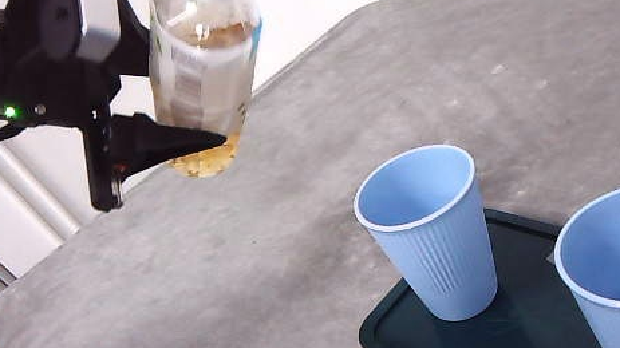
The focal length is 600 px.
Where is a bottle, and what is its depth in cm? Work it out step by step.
Location: (206, 23)
Edge pixels: (150, 56), (255, 58)
Size in the image = sqrt((255 - 150)**2 + (58 - 56)**2) = 105 px
True size ~ 6.0 cm
Distance from the camera = focal length * true size / size in the image = 600 * 6.0 / 105 = 34.3 cm
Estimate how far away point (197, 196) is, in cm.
72.0
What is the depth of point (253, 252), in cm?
58.5
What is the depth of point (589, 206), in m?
0.30
